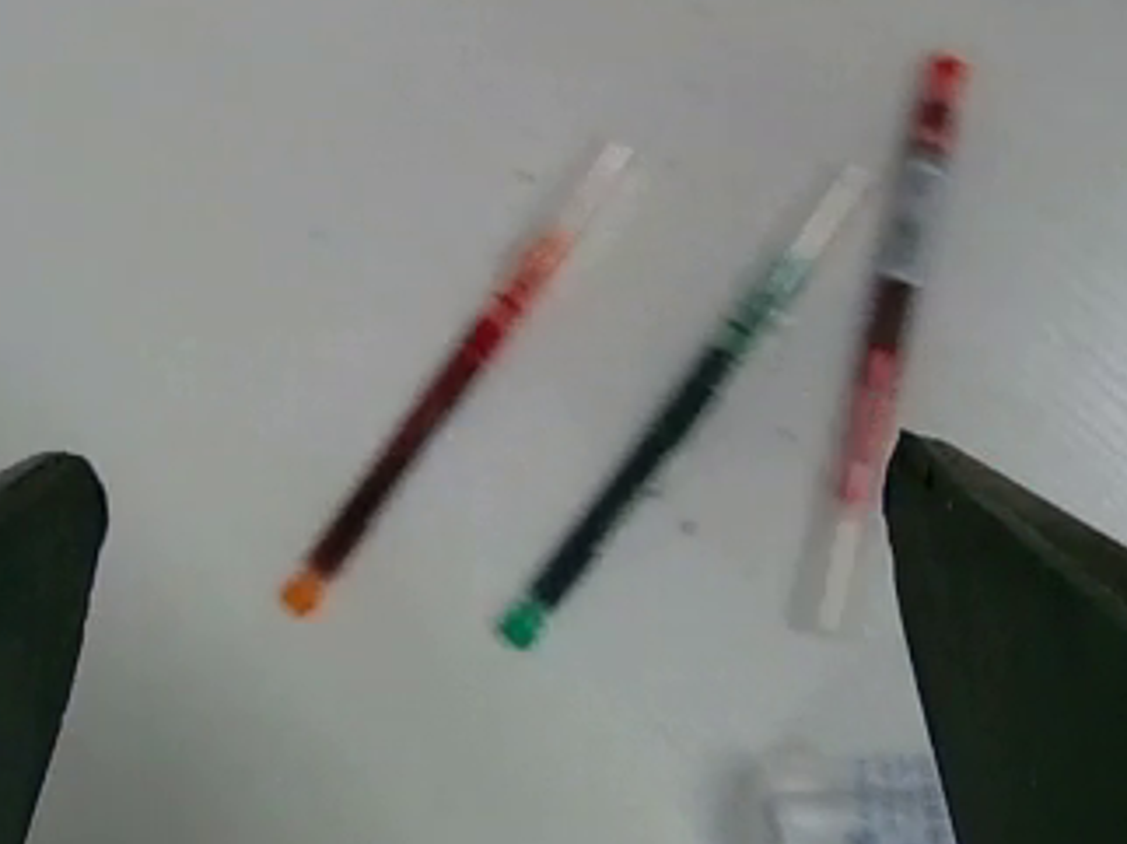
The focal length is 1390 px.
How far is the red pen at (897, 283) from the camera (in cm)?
33.6
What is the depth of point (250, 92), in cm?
38.0
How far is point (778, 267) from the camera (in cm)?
33.9
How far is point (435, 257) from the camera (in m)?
0.358
